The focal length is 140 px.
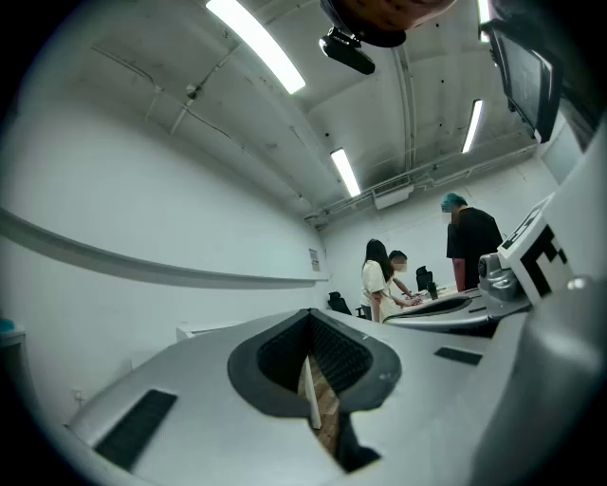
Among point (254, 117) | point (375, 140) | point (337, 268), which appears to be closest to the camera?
point (254, 117)

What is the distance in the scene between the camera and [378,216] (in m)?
3.494

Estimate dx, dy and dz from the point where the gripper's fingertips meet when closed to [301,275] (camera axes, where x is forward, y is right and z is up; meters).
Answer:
(2.562, -0.091, -0.593)

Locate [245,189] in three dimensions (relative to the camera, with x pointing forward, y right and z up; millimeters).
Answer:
(2106, -962, 839)

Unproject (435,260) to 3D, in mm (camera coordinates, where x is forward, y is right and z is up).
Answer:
(2607, 3001, -432)

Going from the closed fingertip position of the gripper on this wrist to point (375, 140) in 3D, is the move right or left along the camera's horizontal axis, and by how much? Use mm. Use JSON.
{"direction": "right", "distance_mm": 1228}

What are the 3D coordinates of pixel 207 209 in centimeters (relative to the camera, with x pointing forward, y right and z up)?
(144.3, -113.6, 37.7)

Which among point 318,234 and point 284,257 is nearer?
point 284,257

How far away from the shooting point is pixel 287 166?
237.0 cm

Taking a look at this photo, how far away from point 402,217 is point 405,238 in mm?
542

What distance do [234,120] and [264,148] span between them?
614mm

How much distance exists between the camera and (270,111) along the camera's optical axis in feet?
4.821

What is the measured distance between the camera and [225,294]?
4.770 feet

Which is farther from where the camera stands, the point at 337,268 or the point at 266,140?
the point at 337,268

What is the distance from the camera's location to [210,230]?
141.1 centimetres

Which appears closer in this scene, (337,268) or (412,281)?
(412,281)

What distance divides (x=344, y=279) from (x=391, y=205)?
2.320 metres

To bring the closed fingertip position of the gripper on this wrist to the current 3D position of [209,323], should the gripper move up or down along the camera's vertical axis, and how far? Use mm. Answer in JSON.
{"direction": "down", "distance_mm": 771}

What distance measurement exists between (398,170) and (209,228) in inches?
152.38

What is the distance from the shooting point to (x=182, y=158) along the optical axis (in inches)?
49.15

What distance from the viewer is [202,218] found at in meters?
1.362

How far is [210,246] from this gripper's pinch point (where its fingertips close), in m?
1.612

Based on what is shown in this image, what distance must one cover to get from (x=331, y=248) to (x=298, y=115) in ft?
10.540

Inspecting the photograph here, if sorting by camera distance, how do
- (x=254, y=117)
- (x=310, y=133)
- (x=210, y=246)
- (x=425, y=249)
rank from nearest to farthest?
(x=210, y=246) → (x=254, y=117) → (x=310, y=133) → (x=425, y=249)

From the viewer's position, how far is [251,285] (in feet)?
6.011

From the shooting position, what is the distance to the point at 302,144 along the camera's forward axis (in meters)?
2.031

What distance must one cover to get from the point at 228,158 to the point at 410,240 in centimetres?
404.0
